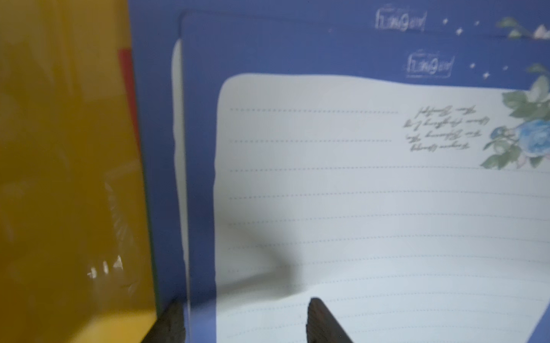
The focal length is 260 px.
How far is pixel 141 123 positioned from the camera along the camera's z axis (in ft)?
0.235

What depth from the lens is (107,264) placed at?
0.082m

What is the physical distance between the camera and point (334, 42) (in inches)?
3.00

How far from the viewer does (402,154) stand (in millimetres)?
93

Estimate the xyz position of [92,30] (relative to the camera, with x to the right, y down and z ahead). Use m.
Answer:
(-0.049, -0.035, 0.062)

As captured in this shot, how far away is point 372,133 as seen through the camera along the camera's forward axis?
8.8cm

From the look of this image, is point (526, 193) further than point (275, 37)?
Yes

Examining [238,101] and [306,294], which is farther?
[306,294]

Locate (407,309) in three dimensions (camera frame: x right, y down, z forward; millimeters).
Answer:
(57, 56, 121)

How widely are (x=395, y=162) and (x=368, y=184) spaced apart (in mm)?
11

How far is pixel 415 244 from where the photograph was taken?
109mm

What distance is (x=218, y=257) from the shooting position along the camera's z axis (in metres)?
0.091

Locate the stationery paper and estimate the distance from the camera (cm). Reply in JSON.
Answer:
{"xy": [373, 213], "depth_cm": 10.0}

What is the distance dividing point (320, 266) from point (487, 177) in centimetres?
6.8

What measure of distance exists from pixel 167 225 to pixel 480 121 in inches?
4.35

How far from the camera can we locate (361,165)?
92mm

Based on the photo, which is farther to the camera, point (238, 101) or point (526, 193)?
point (526, 193)

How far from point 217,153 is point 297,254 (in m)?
0.048
